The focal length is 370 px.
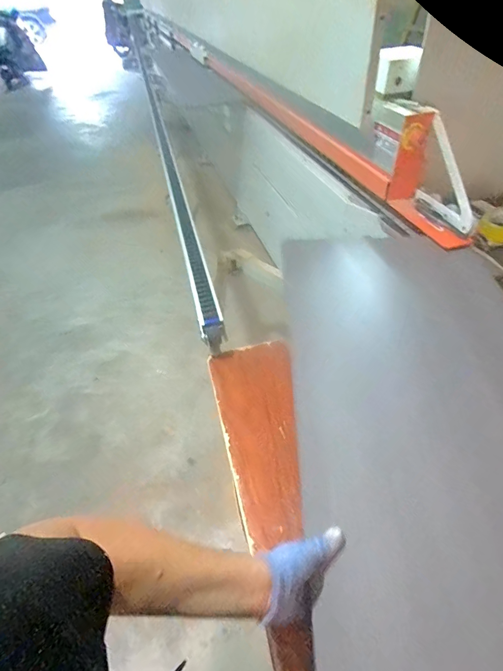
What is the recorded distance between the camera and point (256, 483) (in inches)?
22.40

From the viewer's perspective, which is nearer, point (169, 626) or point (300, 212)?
point (169, 626)

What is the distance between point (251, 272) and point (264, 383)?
39.38 inches

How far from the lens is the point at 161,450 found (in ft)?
4.960

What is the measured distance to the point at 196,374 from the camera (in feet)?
5.414

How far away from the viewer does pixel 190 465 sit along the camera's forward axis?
143.2cm

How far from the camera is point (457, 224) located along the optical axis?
847 millimetres

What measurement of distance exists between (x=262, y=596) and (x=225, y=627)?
0.946 m

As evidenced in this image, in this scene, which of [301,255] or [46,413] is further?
[46,413]

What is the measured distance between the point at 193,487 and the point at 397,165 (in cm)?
124.6

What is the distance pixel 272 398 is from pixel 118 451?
1116mm

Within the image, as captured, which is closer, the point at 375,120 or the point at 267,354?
the point at 267,354

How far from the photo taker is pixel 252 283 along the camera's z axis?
1.679 m

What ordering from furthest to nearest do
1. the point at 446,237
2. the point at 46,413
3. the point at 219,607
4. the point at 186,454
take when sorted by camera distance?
the point at 46,413 → the point at 186,454 → the point at 446,237 → the point at 219,607

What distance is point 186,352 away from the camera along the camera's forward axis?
5.584 ft

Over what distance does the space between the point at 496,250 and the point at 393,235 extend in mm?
260

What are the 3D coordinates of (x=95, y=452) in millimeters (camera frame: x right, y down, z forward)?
(-676, 503, 1581)

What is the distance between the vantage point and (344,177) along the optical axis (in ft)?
3.922

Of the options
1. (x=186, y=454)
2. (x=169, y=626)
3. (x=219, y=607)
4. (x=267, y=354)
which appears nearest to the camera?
(x=219, y=607)

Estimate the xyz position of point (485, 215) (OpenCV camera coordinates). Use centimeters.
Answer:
(59.1, -30.4, 92.4)

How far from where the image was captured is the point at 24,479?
5.201 feet

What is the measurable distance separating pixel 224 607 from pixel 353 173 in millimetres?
1148

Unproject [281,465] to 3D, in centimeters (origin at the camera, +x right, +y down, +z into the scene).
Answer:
(4.8, 20.9, 58.9)
